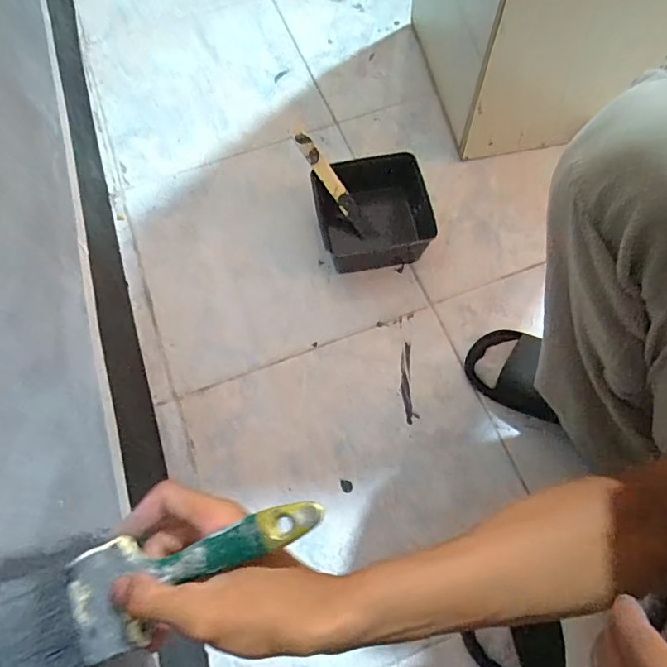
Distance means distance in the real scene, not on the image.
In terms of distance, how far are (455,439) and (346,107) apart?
0.633 m

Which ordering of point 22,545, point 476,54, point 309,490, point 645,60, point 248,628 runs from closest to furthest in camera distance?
1. point 248,628
2. point 22,545
3. point 309,490
4. point 645,60
5. point 476,54

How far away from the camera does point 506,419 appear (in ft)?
2.078

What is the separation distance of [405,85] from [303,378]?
1.935 ft

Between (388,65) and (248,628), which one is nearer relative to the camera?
(248,628)

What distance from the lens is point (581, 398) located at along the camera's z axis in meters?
0.481

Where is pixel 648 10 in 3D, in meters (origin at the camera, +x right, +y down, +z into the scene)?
(0.416, -0.427, 0.624)

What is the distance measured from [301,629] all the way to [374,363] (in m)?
0.435

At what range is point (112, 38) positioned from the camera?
91.2cm

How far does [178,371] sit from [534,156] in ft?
2.182

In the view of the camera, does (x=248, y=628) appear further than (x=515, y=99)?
No

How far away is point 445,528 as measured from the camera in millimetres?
589

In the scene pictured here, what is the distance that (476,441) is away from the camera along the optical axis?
0.628m

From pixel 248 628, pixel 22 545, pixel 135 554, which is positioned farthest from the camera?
pixel 22 545

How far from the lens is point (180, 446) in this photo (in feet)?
2.095

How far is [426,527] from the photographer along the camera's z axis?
23.27 inches

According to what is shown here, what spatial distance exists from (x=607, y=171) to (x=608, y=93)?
2.045ft

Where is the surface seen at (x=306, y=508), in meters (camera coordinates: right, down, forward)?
(-0.015, 0.097, 0.263)

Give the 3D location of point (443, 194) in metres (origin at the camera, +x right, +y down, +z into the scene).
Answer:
(0.177, -0.224, 0.762)

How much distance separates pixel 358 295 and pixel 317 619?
1.637 ft

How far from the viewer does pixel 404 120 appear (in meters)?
0.831

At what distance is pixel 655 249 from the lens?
0.276m

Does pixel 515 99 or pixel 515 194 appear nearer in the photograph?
pixel 515 99
